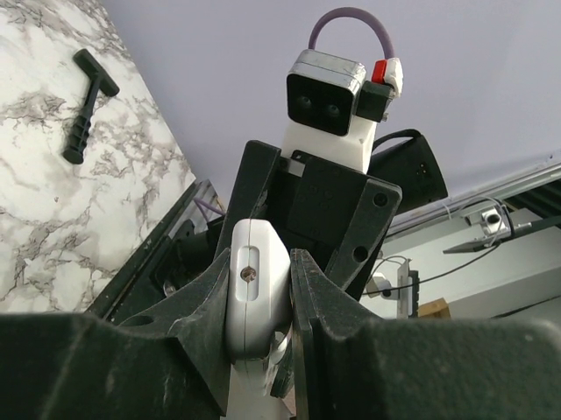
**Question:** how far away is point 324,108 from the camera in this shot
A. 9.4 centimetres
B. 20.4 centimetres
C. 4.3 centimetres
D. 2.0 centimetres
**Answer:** B

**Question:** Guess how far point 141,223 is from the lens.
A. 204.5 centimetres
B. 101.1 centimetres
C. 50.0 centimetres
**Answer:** C

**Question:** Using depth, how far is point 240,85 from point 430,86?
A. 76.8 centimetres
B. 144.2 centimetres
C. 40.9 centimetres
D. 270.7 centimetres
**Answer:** C

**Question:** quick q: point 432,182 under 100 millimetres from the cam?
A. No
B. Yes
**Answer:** A

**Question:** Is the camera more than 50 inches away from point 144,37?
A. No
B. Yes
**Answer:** A

